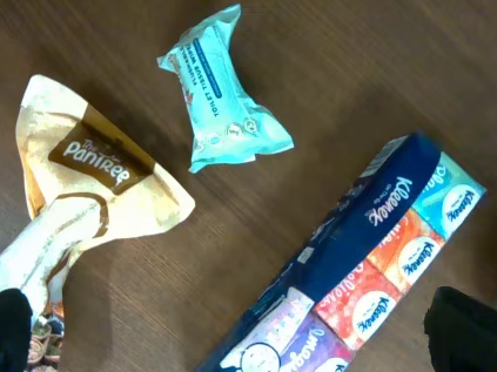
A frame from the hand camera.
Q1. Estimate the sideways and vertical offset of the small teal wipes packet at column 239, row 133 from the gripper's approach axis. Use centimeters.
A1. left 0.3 centimeters, then down 2.4 centimeters

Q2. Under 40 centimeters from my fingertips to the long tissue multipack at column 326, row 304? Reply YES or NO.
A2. YES

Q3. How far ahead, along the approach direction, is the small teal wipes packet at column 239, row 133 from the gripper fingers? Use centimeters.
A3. ~19.7 centimeters

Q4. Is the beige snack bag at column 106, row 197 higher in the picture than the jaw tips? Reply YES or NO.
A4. YES

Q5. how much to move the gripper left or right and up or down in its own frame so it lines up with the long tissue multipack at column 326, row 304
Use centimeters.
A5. right 5.8 centimeters, then down 12.6 centimeters

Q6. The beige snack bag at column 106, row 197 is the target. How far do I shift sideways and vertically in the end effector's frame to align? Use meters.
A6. left 0.097 meters, then down 0.061 meters

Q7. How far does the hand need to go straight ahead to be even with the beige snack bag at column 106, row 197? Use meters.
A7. ~0.165 meters

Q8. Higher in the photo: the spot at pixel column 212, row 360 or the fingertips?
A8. the fingertips

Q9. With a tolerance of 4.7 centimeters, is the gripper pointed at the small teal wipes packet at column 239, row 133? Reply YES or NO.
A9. YES

